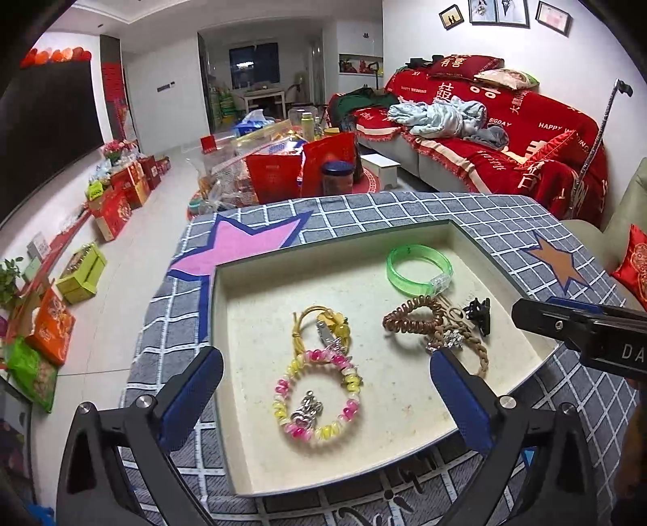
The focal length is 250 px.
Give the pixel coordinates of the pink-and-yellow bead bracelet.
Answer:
(318, 395)

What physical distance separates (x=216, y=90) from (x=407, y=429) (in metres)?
5.878

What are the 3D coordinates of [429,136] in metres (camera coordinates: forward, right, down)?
(1.226, 0.612, -0.837)

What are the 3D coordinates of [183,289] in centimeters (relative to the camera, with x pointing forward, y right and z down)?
(26.2, -16.9, 1.4)

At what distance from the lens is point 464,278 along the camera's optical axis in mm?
258

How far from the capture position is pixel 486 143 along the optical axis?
111.9cm

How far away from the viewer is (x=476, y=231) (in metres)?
0.329

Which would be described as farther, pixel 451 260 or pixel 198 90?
pixel 198 90

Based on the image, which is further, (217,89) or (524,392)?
(217,89)

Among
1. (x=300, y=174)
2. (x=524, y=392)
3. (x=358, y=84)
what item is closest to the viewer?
(x=524, y=392)

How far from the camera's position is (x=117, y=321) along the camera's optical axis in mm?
891

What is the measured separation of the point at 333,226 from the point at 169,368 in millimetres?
271

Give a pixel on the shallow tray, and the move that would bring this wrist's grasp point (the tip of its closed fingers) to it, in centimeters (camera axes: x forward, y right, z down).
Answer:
(243, 465), offset (-0.3, -5.6, 9.3)

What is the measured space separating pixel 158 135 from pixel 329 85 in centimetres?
328.3

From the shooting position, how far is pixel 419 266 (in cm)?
27.2

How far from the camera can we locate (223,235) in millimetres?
334

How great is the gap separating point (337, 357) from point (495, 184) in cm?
111.4

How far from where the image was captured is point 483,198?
1.347 feet

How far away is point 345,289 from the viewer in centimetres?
25.0
